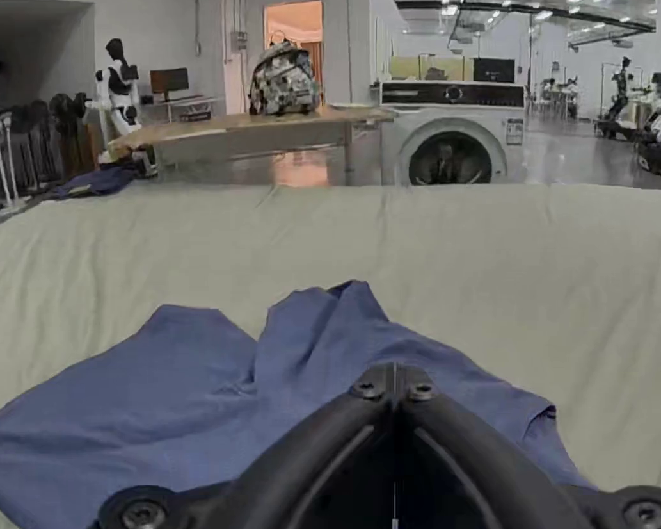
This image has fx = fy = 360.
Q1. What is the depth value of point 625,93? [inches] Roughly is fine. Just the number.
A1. 169

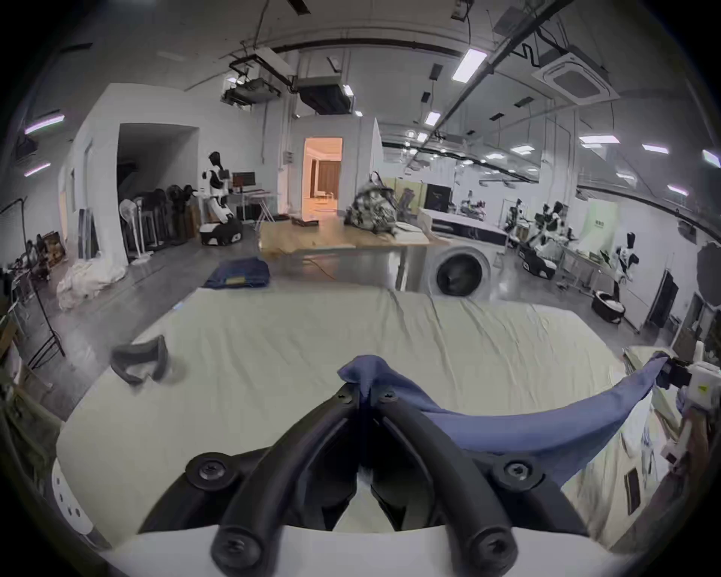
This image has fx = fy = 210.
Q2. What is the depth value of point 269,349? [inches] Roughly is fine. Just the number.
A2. 20

